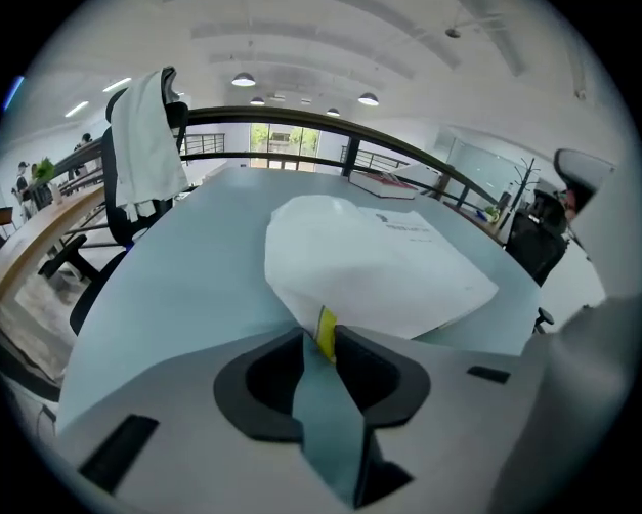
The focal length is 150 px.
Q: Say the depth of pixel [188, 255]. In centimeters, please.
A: Roughly 15.7 cm from the viewpoint.
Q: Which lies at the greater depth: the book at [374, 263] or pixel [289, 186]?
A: Pixel [289, 186] is more distant.
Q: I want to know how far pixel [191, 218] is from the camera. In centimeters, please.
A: It's about 21.8 cm away.
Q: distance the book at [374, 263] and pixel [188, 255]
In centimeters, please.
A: It's about 22.9 cm.
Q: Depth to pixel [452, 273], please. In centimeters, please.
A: Looks like 19.1 cm.
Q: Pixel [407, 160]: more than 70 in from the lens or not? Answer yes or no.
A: yes
